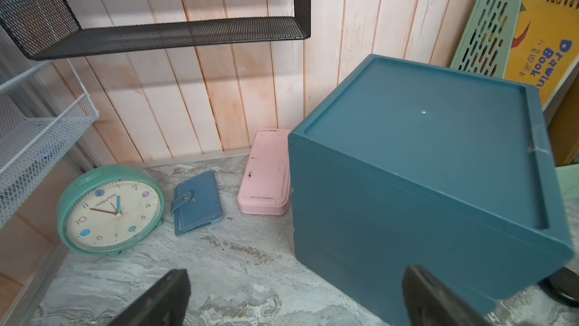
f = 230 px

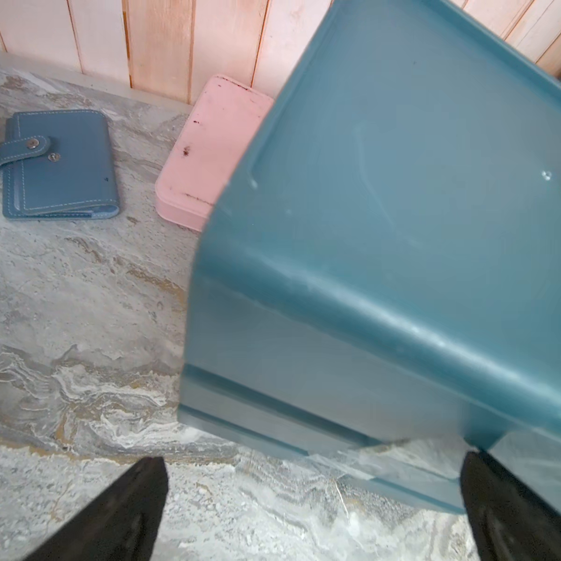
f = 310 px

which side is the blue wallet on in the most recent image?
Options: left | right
left
